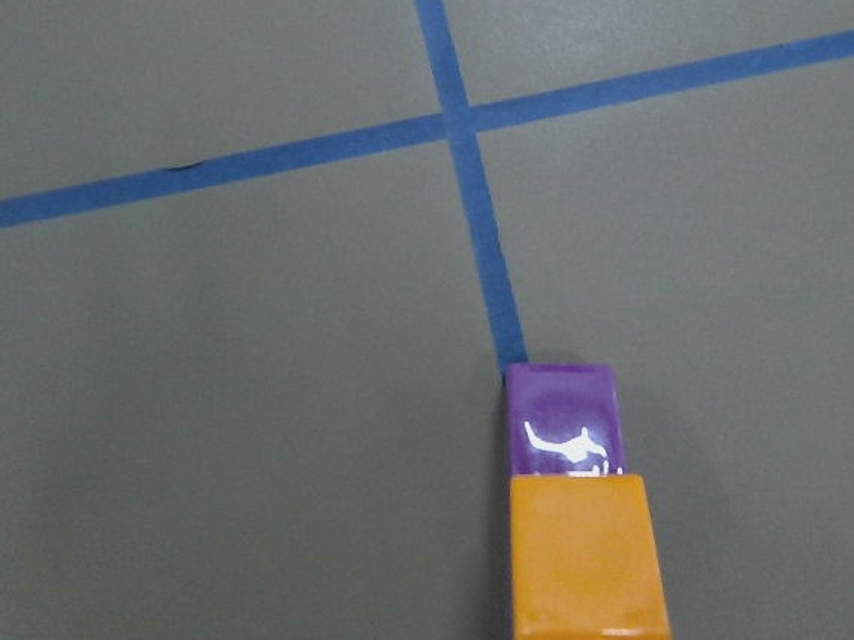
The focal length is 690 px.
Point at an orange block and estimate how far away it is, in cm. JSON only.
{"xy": [587, 576], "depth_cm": 15.8}
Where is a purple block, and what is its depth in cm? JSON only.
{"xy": [563, 407], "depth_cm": 19.8}
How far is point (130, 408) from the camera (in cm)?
22.1
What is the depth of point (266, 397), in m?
0.222
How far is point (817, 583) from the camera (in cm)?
21.0
